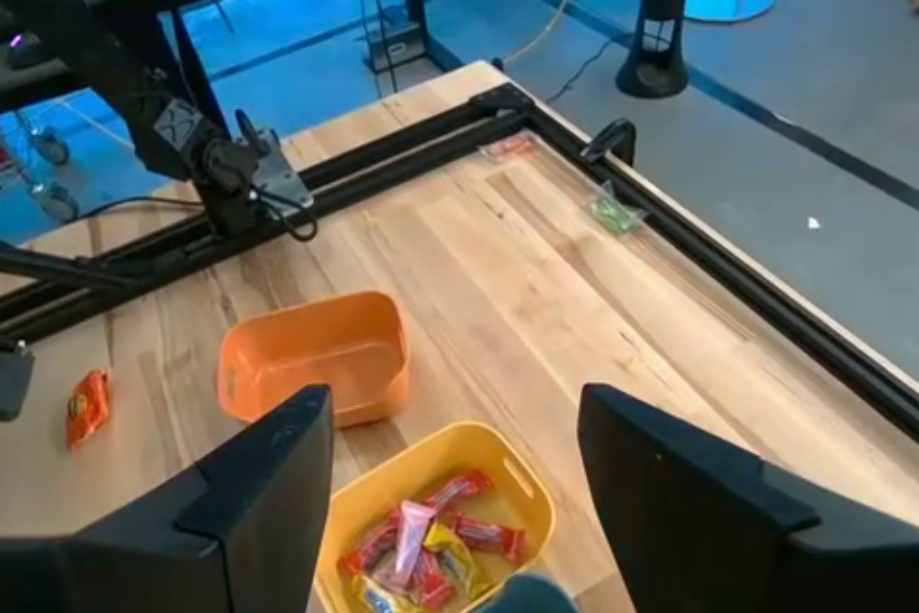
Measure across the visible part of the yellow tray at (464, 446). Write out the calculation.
Real size ≈ 16.1 cm
Edge pixels: (323, 603), (531, 471)
Apparent size = √((531 - 323)² + (603 - 471)²) = 246 px
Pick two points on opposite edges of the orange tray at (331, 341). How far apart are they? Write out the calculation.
Real size ≈ 16.7 cm
Edge pixels: (218, 386), (407, 348)
Apparent size = √((407 - 218)² + (386 - 348)²) = 193 px
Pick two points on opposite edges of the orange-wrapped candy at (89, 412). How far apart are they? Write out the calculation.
Real size ≈ 5.9 cm
Edge pixels: (89, 373), (89, 435)
Apparent size = 435 - 373 = 62 px
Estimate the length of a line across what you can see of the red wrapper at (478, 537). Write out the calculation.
Real size ≈ 4.7 cm
Edge pixels: (454, 531), (521, 548)
Apparent size = √((521 - 454)² + (548 - 531)²) = 69 px
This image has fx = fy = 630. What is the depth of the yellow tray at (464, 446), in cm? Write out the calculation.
Depth = focal length · real size / apparent size = 630 · 16.1 / 246 = 41.2 cm
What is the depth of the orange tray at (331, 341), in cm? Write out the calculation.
Depth = focal length · real size / apparent size = 630 · 16.7 / 193 = 54.5 cm
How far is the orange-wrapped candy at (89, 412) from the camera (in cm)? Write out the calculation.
Depth = focal length · real size / apparent size = 630 · 5.9 / 62 = 60.0 cm
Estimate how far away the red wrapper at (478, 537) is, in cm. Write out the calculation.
Depth = focal length · real size / apparent size = 630 · 4.7 / 69 = 42.9 cm
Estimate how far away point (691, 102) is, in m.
2.33
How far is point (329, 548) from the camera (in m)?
0.43
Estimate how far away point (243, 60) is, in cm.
293.7
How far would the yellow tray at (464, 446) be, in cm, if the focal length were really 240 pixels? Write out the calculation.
Depth = focal length · real size / apparent size = 240 · 16.1 / 246 = 15.7 cm
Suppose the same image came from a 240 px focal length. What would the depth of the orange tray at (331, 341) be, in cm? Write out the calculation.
Depth = focal length · real size / apparent size = 240 · 16.7 / 193 = 20.8 cm
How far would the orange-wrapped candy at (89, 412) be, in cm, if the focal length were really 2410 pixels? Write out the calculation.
Depth = focal length · real size / apparent size = 2410 · 5.9 / 62 = 229.3 cm
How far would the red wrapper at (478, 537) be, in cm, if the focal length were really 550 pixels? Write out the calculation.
Depth = focal length · real size / apparent size = 550 · 4.7 / 69 = 37.5 cm
